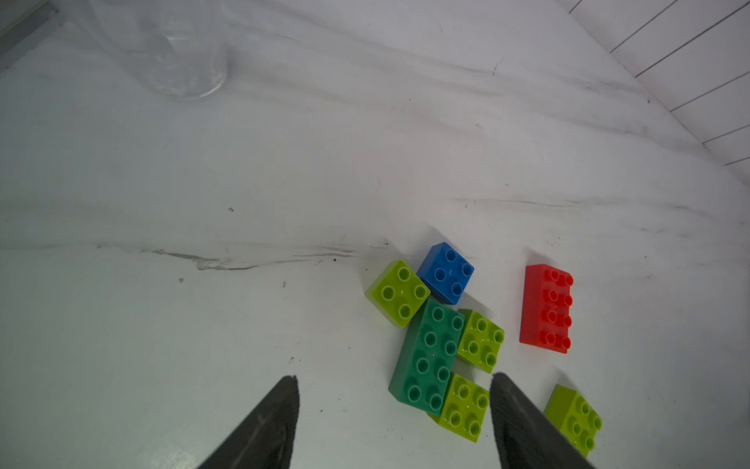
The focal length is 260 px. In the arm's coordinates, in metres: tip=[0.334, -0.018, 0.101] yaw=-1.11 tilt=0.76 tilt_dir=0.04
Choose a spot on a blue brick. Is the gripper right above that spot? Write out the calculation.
Blue brick: pixel (446, 271)
Spot straight below the gripper: (342, 344)
Error right in the image: about 0.069 m
Error up in the image: about 0.045 m
Image right, in the arm's axes = (cos(yaw), sin(yaw)) = (cos(-1.11), sin(-1.11)) = (0.445, -0.896)
Image up, in the arm's axes = (-sin(yaw), cos(yaw)) = (0.896, 0.445)
Move = error right * image right + error up * image up = 0.069 * (0.445, -0.896) + 0.045 * (0.896, 0.445) = (0.071, -0.042) m
New position = tip + move = (0.334, -0.018) + (0.071, -0.042) = (0.405, -0.060) m
Distance to move = sqrt(0.071^2 + (-0.042)^2) = 0.082 m
Lined up (within 0.02 m)? 0.082 >= 0.02, so no
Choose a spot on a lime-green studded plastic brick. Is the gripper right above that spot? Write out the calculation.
Lime-green studded plastic brick: pixel (568, 411)
Spot straight below the gripper: (342, 344)
Error right in the image: about 0.174 m
Error up in the image: about -0.054 m
Image right, in the arm's axes = (cos(yaw), sin(yaw)) = (cos(-1.11), sin(-1.11)) = (0.445, -0.896)
Image up, in the arm's axes = (-sin(yaw), cos(yaw)) = (0.896, 0.445)
Move = error right * image right + error up * image up = 0.174 * (0.445, -0.896) + (-0.054) * (0.896, 0.445) = (0.029, -0.180) m
New position = tip + move = (0.334, -0.018) + (0.029, -0.180) = (0.363, -0.198) m
Distance to move = sqrt(0.029^2 + (-0.180)^2) = 0.182 m
Lined up (within 0.02 m)? 0.182 >= 0.02, so no
